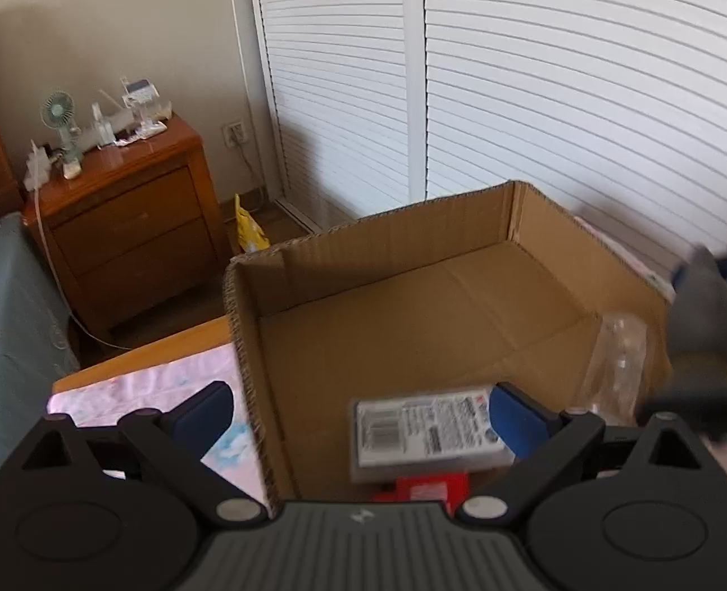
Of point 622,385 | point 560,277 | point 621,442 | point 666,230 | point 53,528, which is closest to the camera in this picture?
point 53,528

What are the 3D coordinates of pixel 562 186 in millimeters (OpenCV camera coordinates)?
(280, -152, 526)

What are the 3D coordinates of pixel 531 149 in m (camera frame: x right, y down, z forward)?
(0.242, -0.209, 0.544)

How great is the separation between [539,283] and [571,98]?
293mm

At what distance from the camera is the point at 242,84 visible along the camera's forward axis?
4.089ft

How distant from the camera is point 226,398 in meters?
0.131

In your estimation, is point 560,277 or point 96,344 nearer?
point 560,277

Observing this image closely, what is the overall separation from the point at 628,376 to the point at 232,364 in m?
0.272

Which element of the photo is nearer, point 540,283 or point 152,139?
point 540,283

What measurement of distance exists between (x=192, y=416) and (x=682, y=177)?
1.697 ft

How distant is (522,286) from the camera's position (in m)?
0.328

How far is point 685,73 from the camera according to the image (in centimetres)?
29.9

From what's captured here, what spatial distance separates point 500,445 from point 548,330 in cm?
11.2

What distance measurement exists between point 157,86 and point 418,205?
117.2 centimetres

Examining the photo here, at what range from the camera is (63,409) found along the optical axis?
0.908 feet

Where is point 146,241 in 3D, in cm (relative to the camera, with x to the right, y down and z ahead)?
(-54.4, -13.4, 94.7)

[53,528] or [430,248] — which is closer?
[53,528]

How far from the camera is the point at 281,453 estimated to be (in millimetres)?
225

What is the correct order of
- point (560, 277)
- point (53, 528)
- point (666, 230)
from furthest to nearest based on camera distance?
point (666, 230)
point (560, 277)
point (53, 528)

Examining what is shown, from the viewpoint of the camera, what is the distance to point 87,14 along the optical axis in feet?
2.611

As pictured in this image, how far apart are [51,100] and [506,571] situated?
121.8cm

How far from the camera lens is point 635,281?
23.6 centimetres

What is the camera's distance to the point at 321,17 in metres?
0.824
